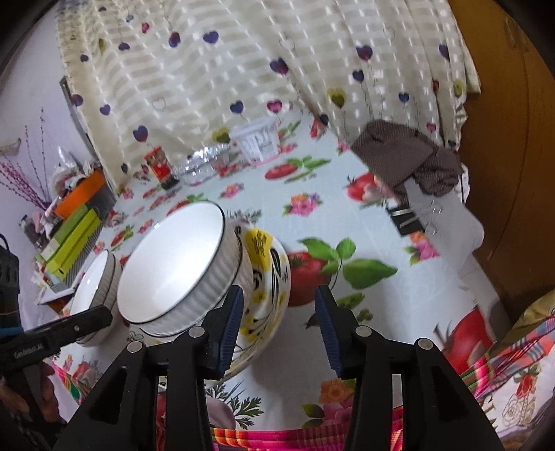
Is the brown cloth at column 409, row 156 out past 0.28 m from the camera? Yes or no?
yes
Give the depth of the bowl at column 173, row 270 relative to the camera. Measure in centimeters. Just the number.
17.5
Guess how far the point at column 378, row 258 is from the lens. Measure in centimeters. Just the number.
19.1
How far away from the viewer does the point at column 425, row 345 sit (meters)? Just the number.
0.061
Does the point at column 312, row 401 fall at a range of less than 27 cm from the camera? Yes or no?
yes
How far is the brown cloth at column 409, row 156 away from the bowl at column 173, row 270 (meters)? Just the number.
0.631
